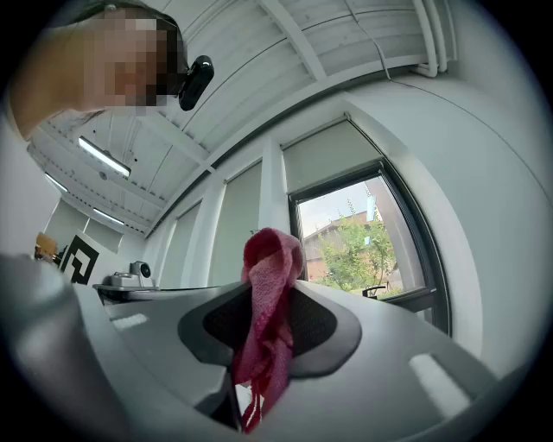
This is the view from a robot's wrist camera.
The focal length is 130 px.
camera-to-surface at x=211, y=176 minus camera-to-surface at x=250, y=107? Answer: Along the optical axis, the surface at x=211, y=176 lies beyond the surface at x=250, y=107 by 49.9 cm.
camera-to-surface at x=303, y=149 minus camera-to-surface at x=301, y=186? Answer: Along the optical axis, the surface at x=303, y=149 lies beyond the surface at x=301, y=186 by 18.9 cm.
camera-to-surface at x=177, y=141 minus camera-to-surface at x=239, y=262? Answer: Along the optical axis, the surface at x=177, y=141 lies beyond the surface at x=239, y=262 by 25.0 cm.
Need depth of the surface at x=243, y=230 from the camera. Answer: In camera coordinates, the surface at x=243, y=230 has a depth of 112.6 cm.
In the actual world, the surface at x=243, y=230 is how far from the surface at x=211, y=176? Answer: Measured in 3D, the distance from the surface at x=243, y=230 to the surface at x=211, y=176 is 108.5 cm.
